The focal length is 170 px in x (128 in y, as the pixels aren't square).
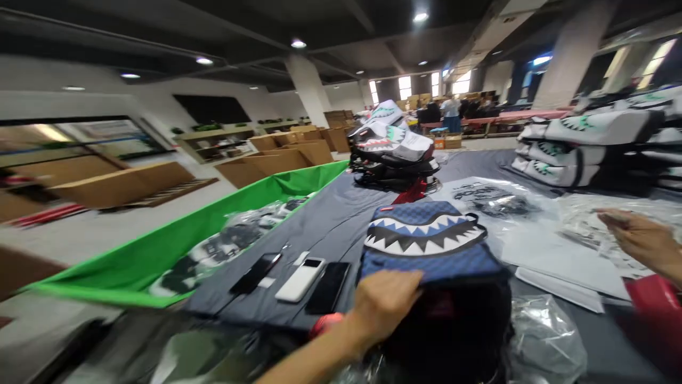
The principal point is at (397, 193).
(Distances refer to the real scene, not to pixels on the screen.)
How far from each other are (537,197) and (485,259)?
2.258 ft

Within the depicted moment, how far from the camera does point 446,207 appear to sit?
570 mm

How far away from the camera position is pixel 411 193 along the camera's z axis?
0.91m

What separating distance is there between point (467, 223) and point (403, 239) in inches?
9.11

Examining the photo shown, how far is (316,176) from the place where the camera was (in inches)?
90.16

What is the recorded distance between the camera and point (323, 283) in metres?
0.50

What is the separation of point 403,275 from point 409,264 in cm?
13.8

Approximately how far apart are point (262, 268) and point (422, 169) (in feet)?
2.82

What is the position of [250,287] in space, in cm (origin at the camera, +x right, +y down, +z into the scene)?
(-46.1, 39.2, 52.4)

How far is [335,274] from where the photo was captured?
20.75 inches

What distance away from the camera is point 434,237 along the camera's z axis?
0.46 meters

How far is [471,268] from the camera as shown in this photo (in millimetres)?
339

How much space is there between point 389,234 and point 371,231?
0.07m

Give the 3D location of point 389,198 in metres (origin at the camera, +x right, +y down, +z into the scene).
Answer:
(-0.042, 0.037, 0.944)

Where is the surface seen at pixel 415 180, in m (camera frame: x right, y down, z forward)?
(0.099, -0.093, 0.904)

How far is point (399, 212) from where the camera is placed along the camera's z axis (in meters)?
0.57

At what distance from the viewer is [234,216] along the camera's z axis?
5.088 ft

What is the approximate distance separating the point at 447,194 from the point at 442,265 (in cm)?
62.2
